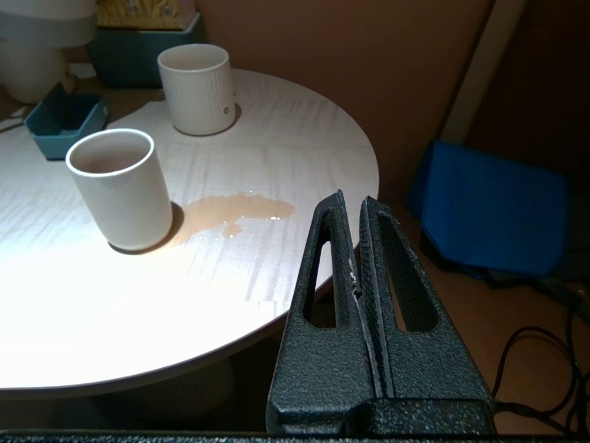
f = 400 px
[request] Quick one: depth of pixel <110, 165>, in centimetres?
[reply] That's 39 cm.
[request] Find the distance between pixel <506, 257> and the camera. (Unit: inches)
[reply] Estimated at 27 in.
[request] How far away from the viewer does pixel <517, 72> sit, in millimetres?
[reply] It's roughly 685 mm from the lens.
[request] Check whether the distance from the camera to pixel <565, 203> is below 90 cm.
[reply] yes
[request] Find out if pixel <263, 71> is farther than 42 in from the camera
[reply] no
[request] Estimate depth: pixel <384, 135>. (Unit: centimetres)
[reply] 86 cm.
